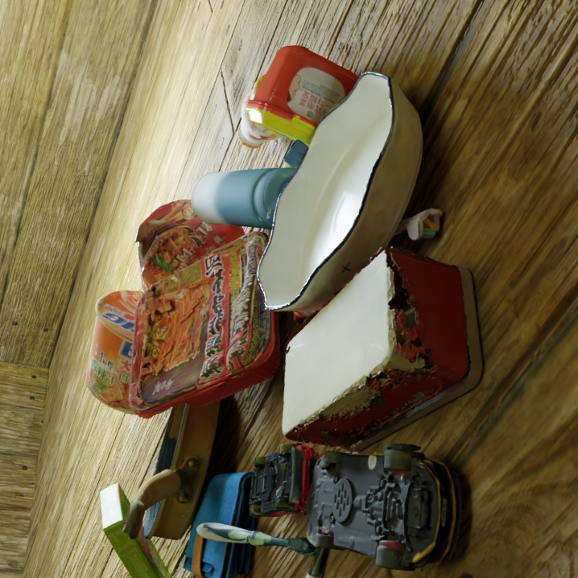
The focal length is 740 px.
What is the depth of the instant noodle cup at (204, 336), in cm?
76.2
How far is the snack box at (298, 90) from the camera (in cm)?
70.2
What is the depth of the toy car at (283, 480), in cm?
60.2
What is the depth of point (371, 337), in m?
0.462
